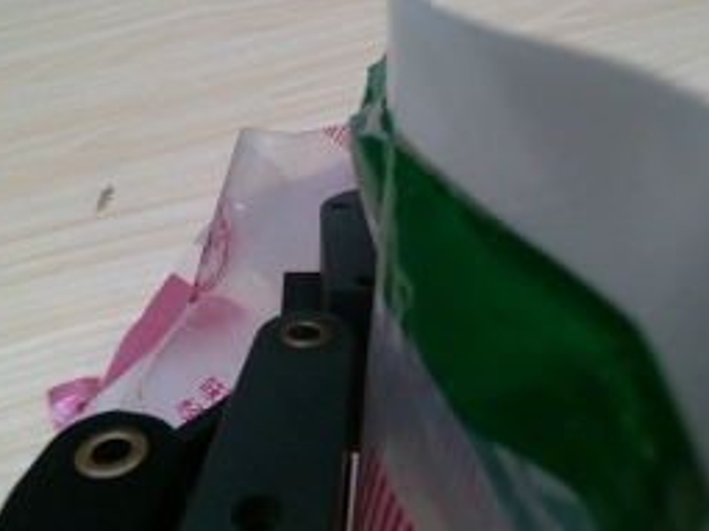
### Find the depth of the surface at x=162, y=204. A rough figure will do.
11 inches

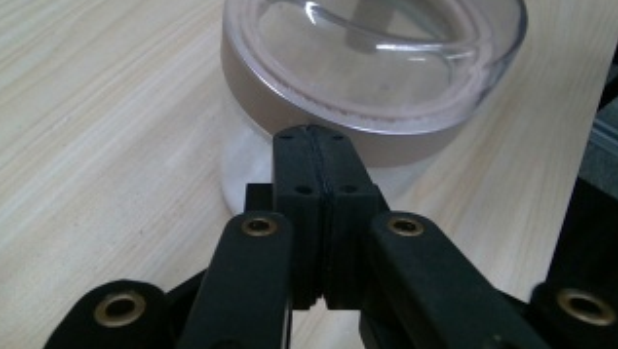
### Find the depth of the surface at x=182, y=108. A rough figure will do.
8 inches

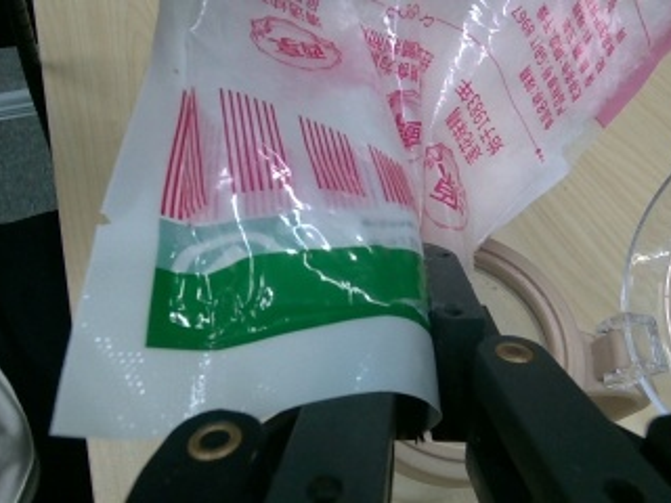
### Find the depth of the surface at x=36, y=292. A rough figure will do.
13 inches

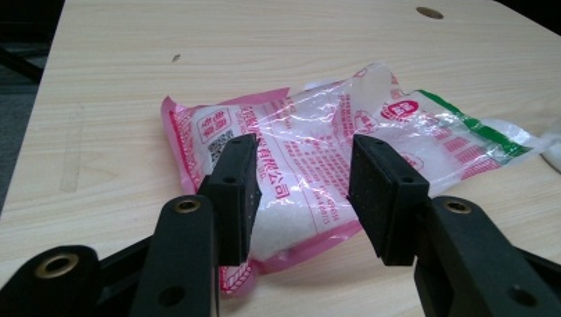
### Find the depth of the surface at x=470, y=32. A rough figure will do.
20 inches

